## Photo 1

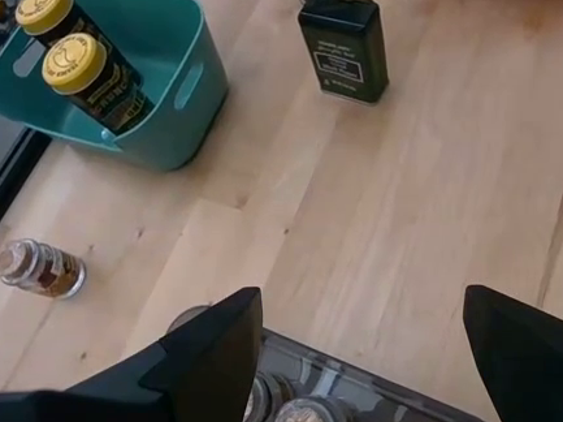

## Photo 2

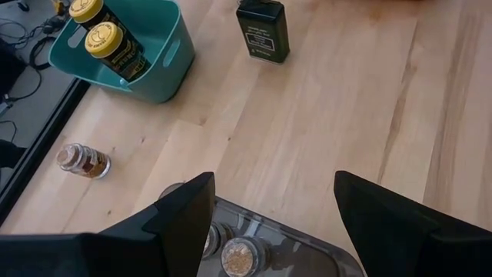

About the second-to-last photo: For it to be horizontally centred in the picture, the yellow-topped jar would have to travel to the right.
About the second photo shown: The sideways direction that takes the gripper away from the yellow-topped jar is right.
